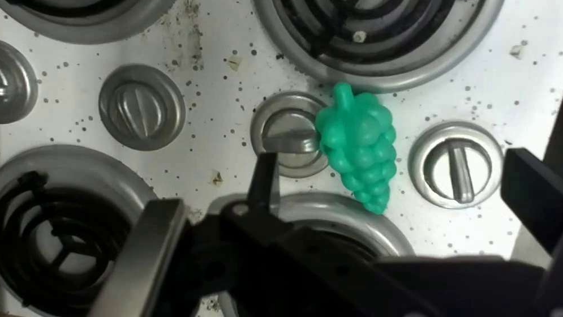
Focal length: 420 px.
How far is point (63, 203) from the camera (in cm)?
26.4
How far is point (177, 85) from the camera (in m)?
0.253
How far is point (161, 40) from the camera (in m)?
0.246
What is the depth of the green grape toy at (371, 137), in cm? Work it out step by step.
Real span ≈ 4.0 cm
Opposite edges: (335, 170), (391, 119)
Apparent span = sqrt((391 - 335)^2 + (170 - 119)^2) = 76 px
Depth = focal length * real span / apparent span = 420 * 4.0 / 76 = 22.1 cm
